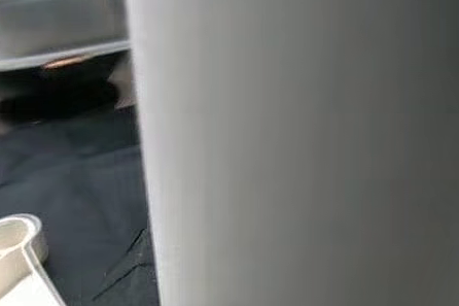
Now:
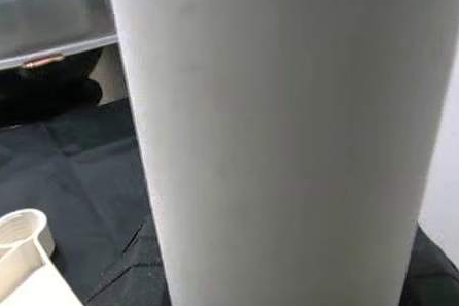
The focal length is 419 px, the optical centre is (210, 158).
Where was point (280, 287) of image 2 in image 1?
out of view
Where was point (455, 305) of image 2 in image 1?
on the gripper
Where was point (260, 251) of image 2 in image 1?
out of view
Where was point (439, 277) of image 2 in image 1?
on the gripper
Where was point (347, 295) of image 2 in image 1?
out of view
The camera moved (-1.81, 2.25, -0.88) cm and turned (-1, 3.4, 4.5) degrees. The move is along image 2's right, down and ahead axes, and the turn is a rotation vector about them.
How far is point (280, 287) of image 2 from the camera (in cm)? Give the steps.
In image 1: out of view, so can't triangulate
Estimated depth: about 5.0 cm
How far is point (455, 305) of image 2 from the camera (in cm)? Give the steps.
In image 1: it moves with the camera, so can't triangulate
Estimated depth: about 6.0 cm
